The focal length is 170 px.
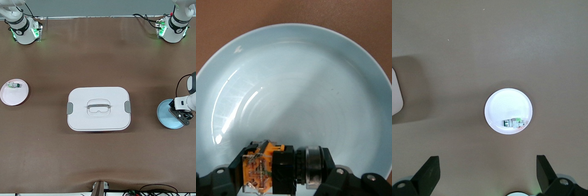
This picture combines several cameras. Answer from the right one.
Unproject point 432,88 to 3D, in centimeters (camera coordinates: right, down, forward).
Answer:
(-22.4, -3.6, 65.6)

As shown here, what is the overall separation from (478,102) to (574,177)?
0.525 m

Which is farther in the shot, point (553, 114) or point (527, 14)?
point (553, 114)

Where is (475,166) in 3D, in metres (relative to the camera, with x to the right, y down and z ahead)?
(-0.060, 0.295, 0.708)

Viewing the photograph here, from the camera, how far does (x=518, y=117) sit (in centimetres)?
64.6

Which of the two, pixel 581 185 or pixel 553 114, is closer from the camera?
pixel 553 114

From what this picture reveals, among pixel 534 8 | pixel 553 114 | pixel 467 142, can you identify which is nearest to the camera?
pixel 534 8

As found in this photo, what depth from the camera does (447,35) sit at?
24.09 inches

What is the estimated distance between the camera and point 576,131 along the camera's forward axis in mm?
646

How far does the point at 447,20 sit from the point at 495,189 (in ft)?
2.364

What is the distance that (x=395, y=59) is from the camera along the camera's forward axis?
2.111 feet

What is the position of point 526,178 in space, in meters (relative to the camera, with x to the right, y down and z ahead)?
(0.161, 0.350, 0.703)

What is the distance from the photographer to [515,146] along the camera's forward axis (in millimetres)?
677

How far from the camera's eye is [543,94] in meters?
0.627

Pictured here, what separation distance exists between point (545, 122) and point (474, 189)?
1.420 feet

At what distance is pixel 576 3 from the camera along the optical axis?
1.830ft

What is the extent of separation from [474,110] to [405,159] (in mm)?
377

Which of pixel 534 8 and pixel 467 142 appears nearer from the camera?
pixel 534 8

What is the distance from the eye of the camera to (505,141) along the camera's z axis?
676mm

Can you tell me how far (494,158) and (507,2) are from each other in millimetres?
607

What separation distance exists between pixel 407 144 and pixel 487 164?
0.351 metres

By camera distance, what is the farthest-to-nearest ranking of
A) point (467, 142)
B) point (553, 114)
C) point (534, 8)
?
point (467, 142), point (553, 114), point (534, 8)

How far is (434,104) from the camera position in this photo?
668mm
